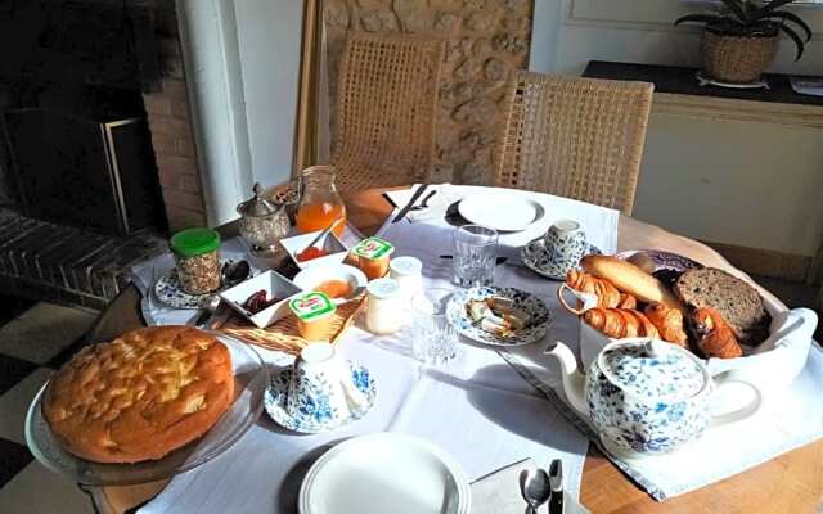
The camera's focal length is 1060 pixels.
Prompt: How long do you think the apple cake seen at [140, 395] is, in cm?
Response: I'd guess 23.4 cm.

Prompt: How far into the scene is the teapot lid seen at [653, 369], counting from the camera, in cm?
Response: It's roughly 122.6 cm from the lens.

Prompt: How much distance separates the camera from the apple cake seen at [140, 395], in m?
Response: The apple cake seen at [140, 395] sits about 1.297 m away.

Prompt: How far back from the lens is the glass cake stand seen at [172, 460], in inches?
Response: It's 49.7 in away.

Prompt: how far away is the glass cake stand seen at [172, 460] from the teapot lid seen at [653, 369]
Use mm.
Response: Best guess: 578 mm.

